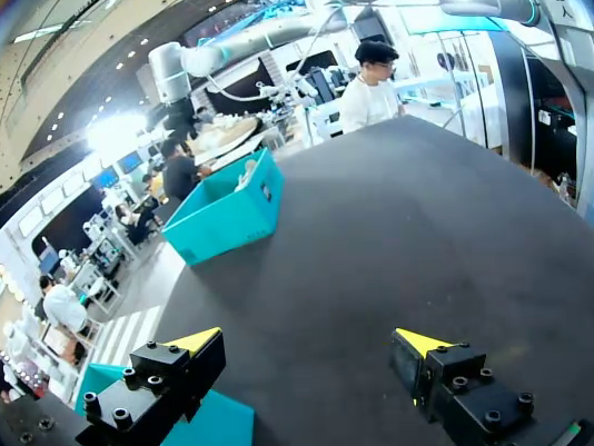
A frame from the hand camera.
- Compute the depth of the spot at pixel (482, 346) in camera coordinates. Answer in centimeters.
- Its depth is about 18.0 centimeters.
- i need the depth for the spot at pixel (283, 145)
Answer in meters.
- Approximately 2.631 meters.
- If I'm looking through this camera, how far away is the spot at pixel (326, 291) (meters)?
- 0.365 meters from the camera.
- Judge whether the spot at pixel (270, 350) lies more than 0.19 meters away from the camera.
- Yes
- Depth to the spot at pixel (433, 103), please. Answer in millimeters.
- Close to 3478 millimeters.
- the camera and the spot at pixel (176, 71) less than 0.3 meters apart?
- No
